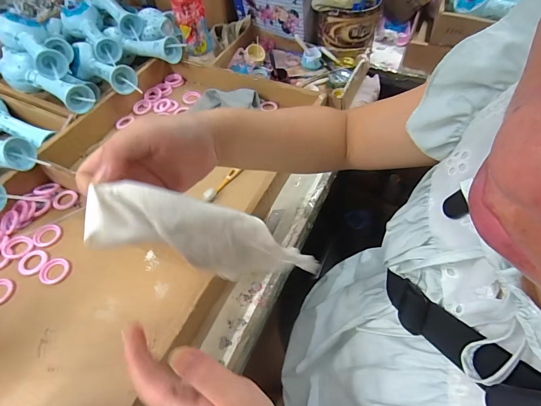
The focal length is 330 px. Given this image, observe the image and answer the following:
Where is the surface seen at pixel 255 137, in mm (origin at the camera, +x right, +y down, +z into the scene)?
(-14, -65, 325)

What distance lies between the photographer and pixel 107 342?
0.40 meters

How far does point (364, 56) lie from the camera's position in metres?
0.66

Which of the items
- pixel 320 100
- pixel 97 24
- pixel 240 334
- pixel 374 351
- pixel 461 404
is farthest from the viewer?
pixel 97 24

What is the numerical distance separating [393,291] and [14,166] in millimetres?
549

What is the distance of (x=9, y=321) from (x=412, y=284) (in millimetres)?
478

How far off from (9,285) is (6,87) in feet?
1.37

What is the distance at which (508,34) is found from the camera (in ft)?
0.72

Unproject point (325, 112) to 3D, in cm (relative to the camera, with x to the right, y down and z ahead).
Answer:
(6.5, -10.6, 38.0)

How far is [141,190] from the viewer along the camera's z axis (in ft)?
0.77

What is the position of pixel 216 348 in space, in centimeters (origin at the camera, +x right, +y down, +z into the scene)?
(-6.4, 17.4, 39.0)

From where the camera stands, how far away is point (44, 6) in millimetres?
851

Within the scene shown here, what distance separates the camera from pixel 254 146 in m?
0.33

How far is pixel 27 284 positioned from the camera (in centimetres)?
44.4

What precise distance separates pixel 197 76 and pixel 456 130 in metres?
0.57

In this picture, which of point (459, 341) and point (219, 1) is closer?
point (459, 341)

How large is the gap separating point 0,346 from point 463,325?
499mm

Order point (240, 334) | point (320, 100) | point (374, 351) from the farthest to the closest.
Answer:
point (320, 100) > point (240, 334) > point (374, 351)

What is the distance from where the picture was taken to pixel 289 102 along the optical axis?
63.4 centimetres

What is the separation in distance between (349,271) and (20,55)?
2.341ft

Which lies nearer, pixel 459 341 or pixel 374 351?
pixel 459 341

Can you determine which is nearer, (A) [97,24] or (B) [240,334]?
(B) [240,334]

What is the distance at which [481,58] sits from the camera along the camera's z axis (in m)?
0.22
